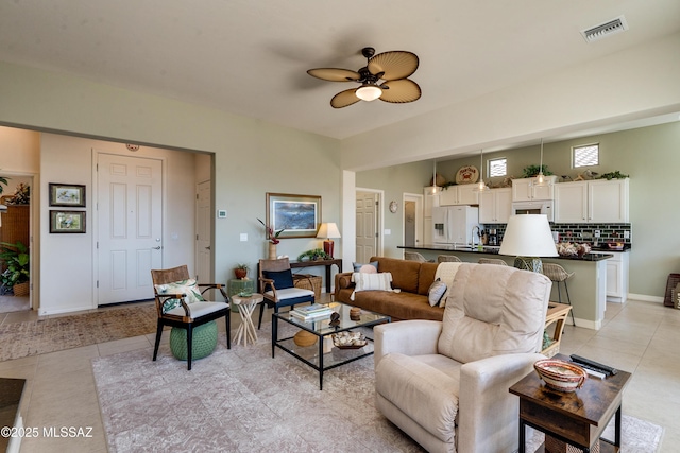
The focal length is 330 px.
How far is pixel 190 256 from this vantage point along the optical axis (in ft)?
19.8

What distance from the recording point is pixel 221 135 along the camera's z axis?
4.82 meters

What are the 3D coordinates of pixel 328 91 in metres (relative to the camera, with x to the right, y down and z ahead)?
(-0.14, -1.66, 4.04)

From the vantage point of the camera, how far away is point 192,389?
8.41ft

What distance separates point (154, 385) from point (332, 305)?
5.60ft

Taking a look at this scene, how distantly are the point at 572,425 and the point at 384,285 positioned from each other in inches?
117

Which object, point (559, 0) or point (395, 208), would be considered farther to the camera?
point (395, 208)

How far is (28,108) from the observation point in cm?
348

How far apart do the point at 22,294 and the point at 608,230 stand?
34.8ft

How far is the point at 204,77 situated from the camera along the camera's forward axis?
369 centimetres

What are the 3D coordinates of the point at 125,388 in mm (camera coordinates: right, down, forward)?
(-1683, 1278, 2582)

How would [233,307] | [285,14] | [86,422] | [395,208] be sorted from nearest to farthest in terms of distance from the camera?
[86,422], [285,14], [233,307], [395,208]

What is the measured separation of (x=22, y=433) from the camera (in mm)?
2035

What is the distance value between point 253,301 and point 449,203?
20.1 feet

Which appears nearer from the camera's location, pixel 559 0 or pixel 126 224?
pixel 559 0

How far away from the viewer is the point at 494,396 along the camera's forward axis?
64.8 inches

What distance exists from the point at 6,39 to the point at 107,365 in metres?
3.07

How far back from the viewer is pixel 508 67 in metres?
3.39

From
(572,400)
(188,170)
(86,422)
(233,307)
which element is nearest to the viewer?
(572,400)

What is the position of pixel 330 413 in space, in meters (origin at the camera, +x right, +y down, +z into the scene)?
(-0.06, 1.27, 2.24)

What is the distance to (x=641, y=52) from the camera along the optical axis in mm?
2994

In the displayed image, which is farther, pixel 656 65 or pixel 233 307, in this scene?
pixel 233 307

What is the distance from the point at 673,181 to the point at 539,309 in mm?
5657
